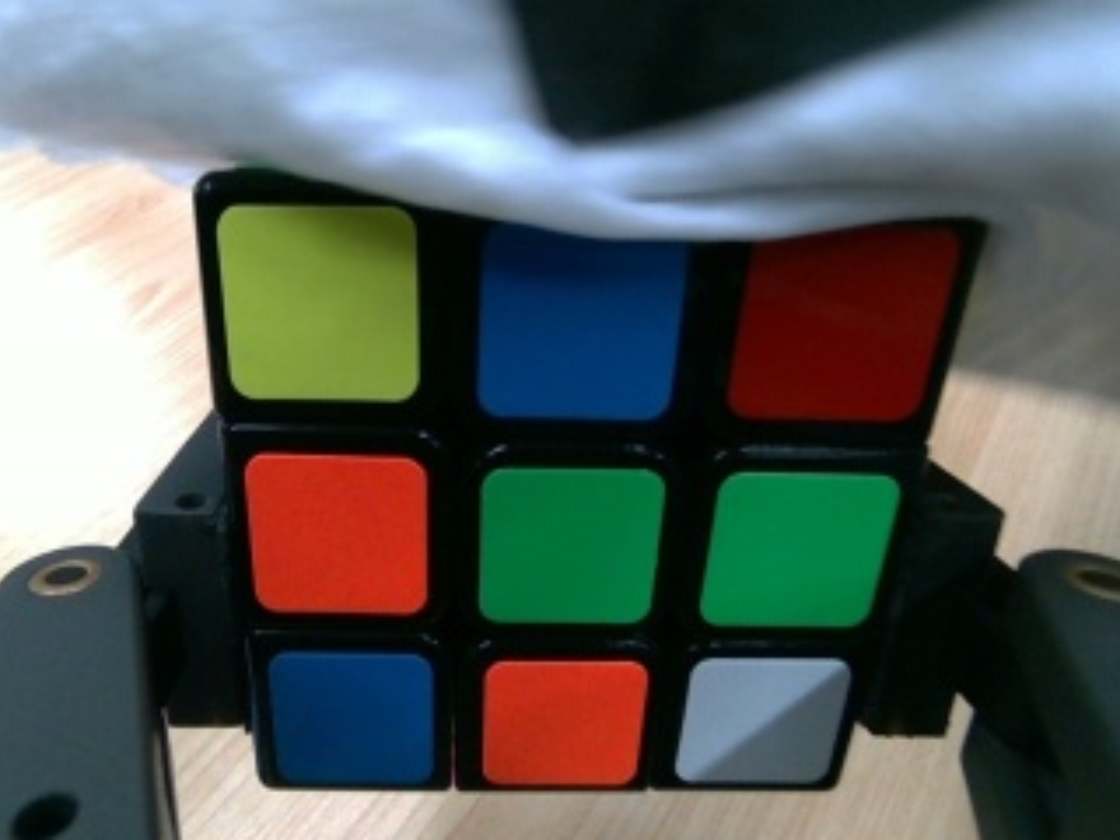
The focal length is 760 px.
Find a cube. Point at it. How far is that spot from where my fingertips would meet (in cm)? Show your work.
Where the fingertips would meet: pixel (515, 433), depth: about 11.2 cm
Cube: pixel (572, 502), depth: about 6.8 cm
Forward = object depth - fingertip depth = 6.8 - 11.2 = -4.4 cm
Right of the fingertips: about 0.1 cm
Down from the fingertips: about 0.5 cm
Straight-line distance = sqrt(forward^2 + right^2 + down^2) = sqrt((-4.4)^2 + 0.1^2 + 0.5^2) = 4.4 cm
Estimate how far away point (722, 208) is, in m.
0.06
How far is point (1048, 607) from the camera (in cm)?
6.1
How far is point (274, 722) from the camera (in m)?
0.08
